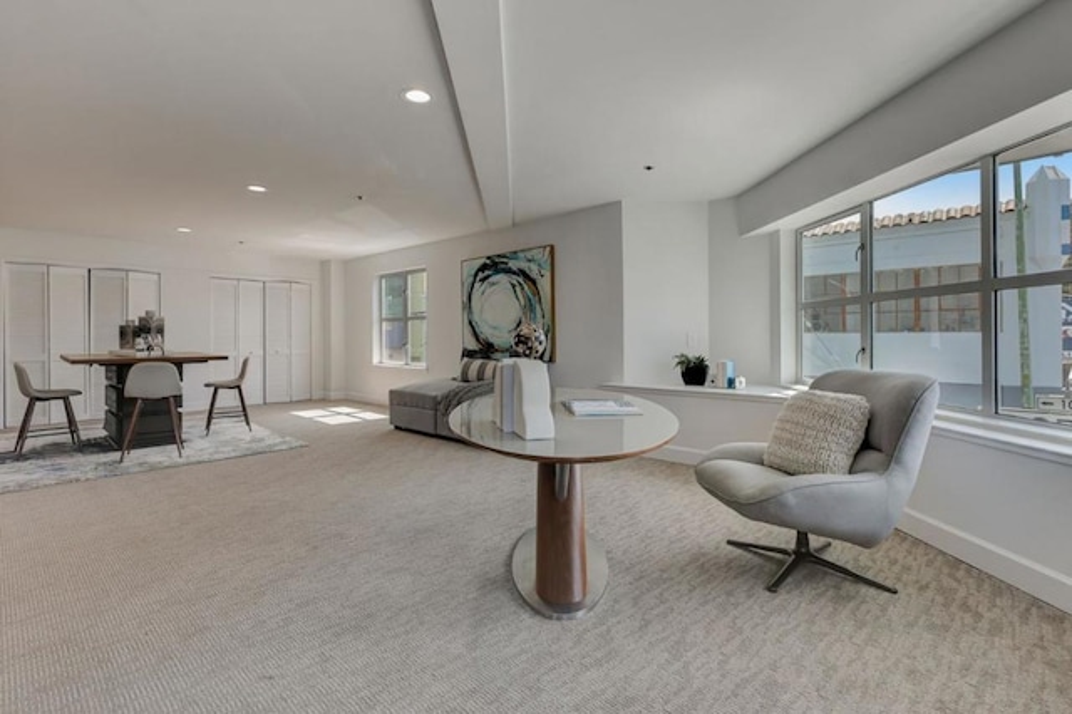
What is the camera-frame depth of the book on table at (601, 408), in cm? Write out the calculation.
Edge pixels: (565, 407), (638, 407)
True size across the line of sight ≈ 33.1 cm
Size in the image = 638 − 565 = 73 px
Focal length ≈ 500 px
Distance from the camera = focal length × true size ÷ size in the image = 500 × 33.1 ÷ 73 = 226.7 cm
